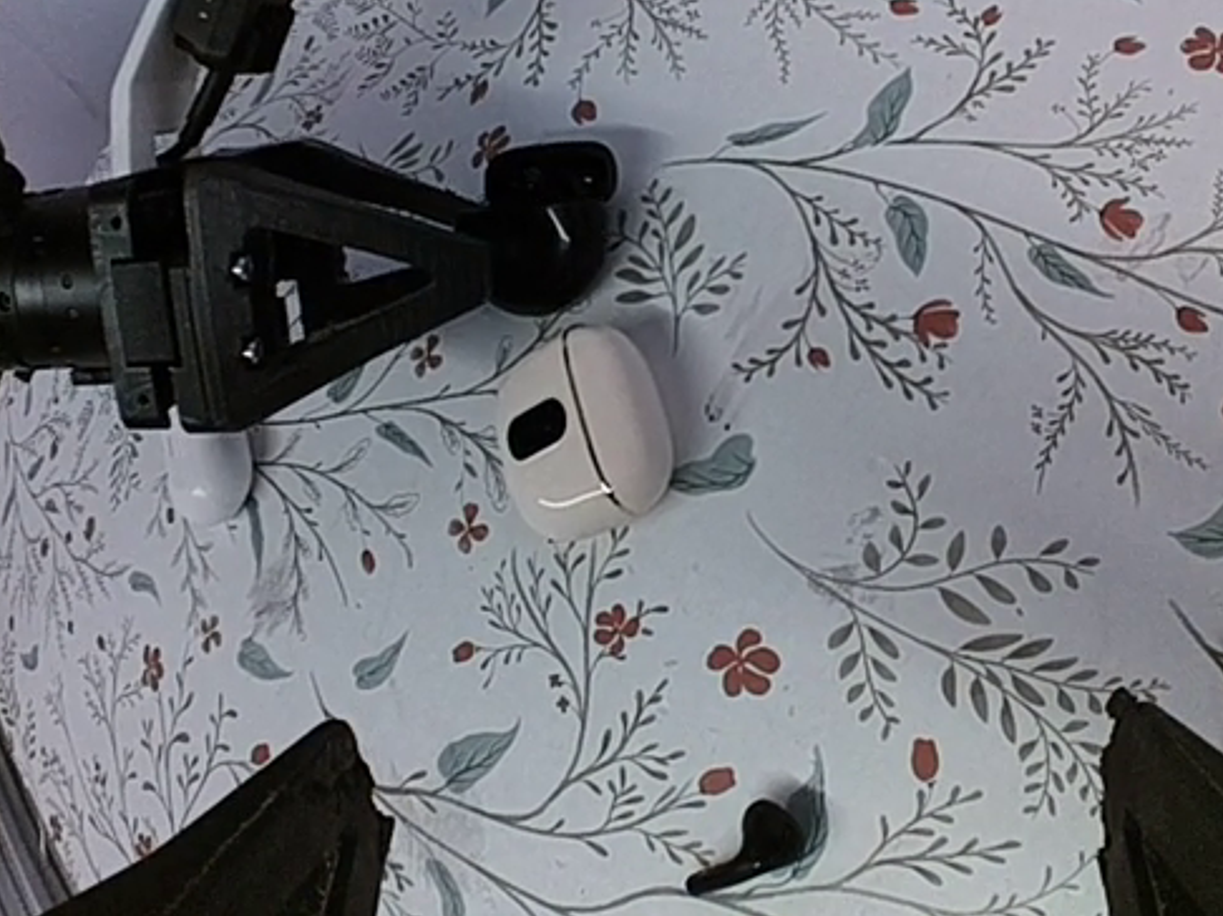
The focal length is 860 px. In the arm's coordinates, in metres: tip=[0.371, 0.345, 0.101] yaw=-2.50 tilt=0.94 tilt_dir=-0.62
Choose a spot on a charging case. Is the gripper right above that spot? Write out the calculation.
Charging case: at (585, 434)
Spot straight below the gripper: (902, 736)
Offset right in the image ≈ -0.066 m
Offset up in the image ≈ 0.073 m
Image right, in the arm's axes = (cos(yaw), sin(yaw)) = (cos(-2.50), sin(-2.50)) = (-0.801, -0.598)
Image up, in the arm's axes = (-sin(yaw), cos(yaw)) = (0.598, -0.801)
Move = offset right · image right + offset up · image up = -0.066 · (-0.801, -0.598) + 0.073 · (0.598, -0.801) = (0.097, -0.019) m
Target = tip + move = (0.371, 0.345) + (0.097, -0.019) = (0.468, 0.326) m
Distance to move = √(0.097² + (-0.019)²) = 0.099 m
Lined up (within 0.02 m)? 0.099 ≥ 0.02, so no
